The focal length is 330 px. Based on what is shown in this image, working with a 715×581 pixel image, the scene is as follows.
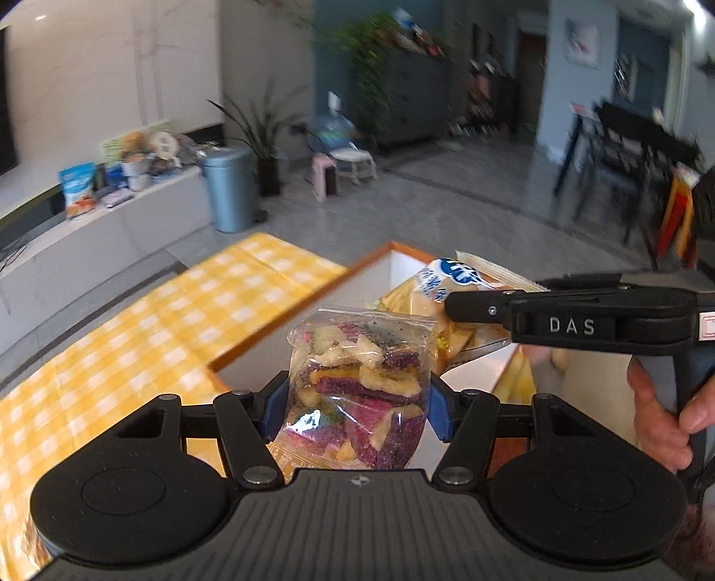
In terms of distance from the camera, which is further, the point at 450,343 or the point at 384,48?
the point at 384,48

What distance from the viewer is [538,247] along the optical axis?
1555 millimetres

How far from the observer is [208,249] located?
1437mm

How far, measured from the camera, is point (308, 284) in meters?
0.540

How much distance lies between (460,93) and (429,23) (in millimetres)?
1221

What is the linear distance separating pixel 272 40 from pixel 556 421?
2295 mm

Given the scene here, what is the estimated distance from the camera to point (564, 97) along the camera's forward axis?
288.3 cm

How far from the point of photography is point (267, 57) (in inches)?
63.32

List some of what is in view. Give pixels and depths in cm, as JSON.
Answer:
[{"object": "yellow checked cloth", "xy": [188, 313], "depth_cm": 47.9}, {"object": "orange-rimmed white box", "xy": [371, 259], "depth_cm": 40.6}, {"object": "packet", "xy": [443, 286], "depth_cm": 18.4}]

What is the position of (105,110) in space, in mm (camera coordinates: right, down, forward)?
(-1196, -895, 1038)

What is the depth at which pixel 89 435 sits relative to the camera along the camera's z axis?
0.293 metres

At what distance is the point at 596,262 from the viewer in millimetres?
1488

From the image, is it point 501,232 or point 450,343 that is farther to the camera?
point 501,232

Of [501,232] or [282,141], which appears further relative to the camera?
[282,141]

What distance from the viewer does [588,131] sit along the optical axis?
2133mm

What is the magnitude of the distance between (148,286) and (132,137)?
0.755 m

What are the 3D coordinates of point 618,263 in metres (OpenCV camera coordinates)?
(1.507, -0.207, 1.497)

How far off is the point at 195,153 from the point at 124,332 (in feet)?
4.665
